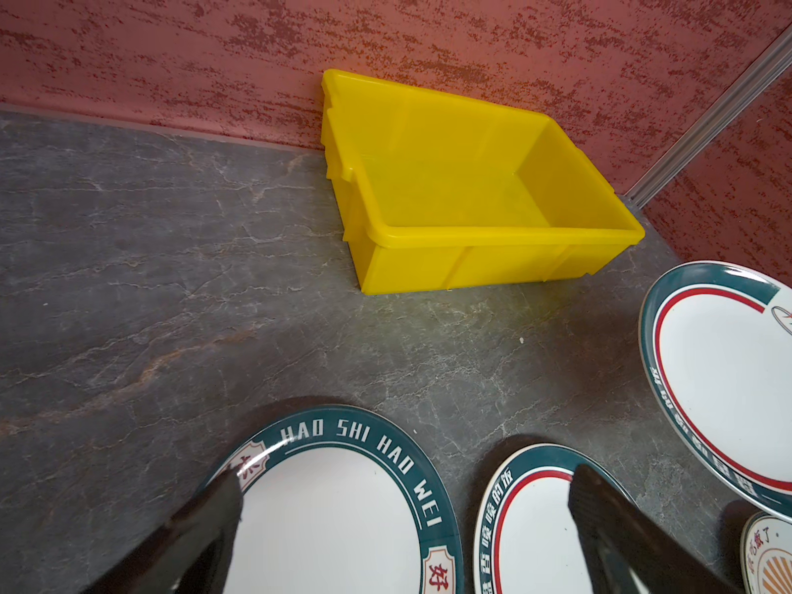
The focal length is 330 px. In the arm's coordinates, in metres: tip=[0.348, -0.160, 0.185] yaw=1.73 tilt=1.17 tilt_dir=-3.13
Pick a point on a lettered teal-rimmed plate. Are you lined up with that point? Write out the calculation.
Lettered teal-rimmed plate: pixel (335, 514)
Going straight down, the gripper lands at: (322, 540)
Offset right in the image ≈ 0.006 m
Offset up in the image ≈ 0.014 m
Image right, in the arm's axes = (cos(yaw), sin(yaw)) = (cos(1.73), sin(1.73)) = (-0.159, 0.987)
Image up, in the arm's axes = (-sin(yaw), cos(yaw)) = (-0.987, -0.159)
Move = offset right × image right + offset up × image up = 0.006 × (-0.159, 0.987) + 0.014 × (-0.987, -0.159) = (-0.015, 0.004) m
Goal = tip + move = (0.348, -0.160) + (-0.015, 0.004) = (0.333, -0.156) m
Distance to move = √((-0.015)² + 0.004²) = 0.016 m
Lined up (within 0.02 m)? 0.016 < 0.02, so yes
